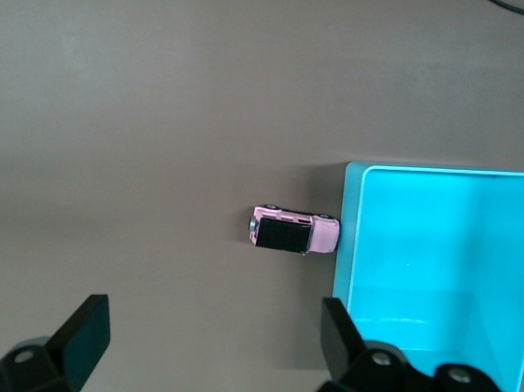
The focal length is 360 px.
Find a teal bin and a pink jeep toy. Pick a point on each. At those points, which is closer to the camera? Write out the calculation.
Teal bin: pixel (436, 282), depth ≈ 55.6 cm
Pink jeep toy: pixel (278, 229), depth ≈ 49.3 cm
Comparison: 49.3 < 55.6
Answer: pink jeep toy
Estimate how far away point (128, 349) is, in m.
0.570
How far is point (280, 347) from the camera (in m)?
0.573
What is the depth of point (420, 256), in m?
0.549
